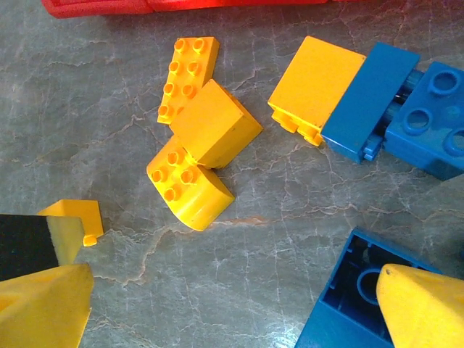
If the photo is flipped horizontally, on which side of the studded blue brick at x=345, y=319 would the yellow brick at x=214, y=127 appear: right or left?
right
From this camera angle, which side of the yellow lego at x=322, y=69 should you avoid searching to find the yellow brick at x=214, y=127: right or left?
right
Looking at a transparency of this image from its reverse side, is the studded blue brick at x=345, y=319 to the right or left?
left
